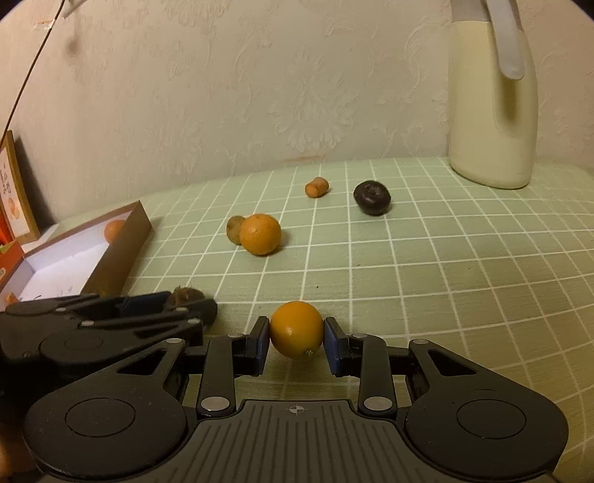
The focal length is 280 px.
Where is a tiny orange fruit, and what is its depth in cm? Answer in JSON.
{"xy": [260, 230], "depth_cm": 24.6}
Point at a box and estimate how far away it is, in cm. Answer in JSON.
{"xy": [77, 262], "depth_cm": 34.1}
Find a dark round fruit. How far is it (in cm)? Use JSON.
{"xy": [372, 197], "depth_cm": 27.1}
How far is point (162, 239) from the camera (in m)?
0.334
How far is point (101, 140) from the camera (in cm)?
44.7
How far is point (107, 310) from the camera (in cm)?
16.5
